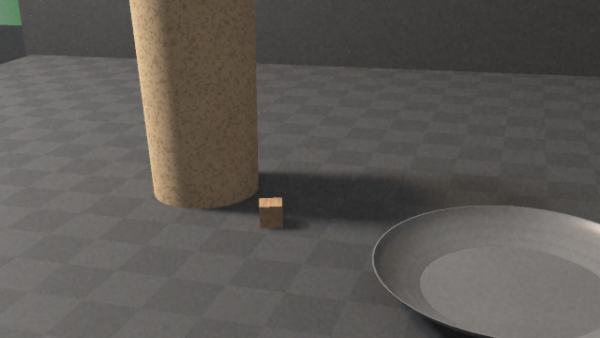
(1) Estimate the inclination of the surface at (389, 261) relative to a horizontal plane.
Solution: 32 degrees
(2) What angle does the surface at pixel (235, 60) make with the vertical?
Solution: 2 degrees
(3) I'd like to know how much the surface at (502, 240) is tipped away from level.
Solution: 25 degrees
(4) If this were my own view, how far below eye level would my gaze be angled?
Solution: 20 degrees
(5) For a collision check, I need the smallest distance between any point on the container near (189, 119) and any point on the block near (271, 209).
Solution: 4.3 cm
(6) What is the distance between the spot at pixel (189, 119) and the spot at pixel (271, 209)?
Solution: 10.4 cm
